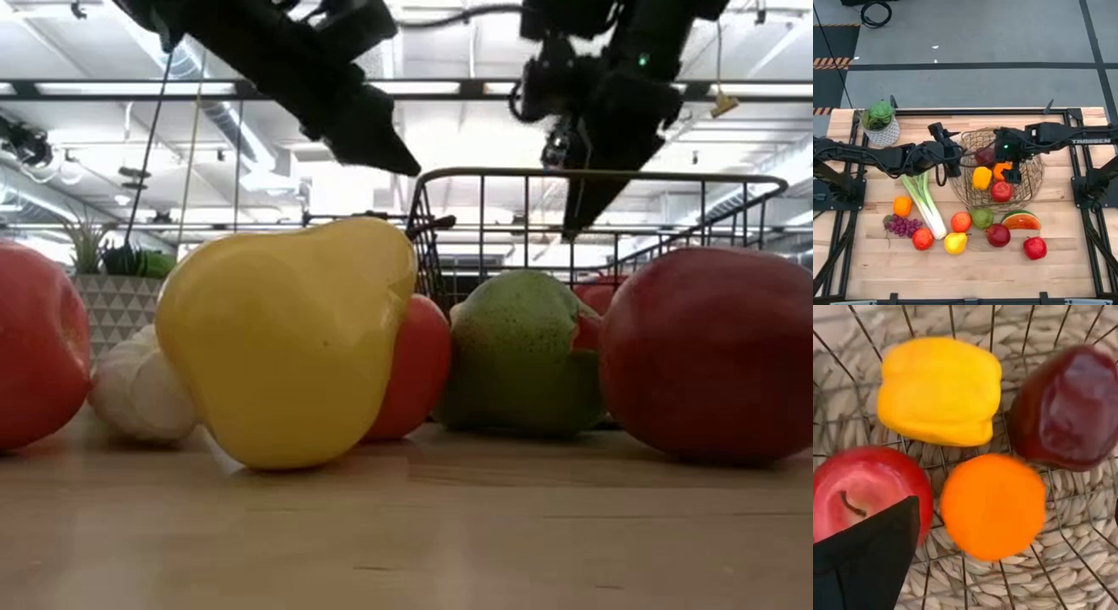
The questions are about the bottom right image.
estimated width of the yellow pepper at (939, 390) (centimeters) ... 7.4
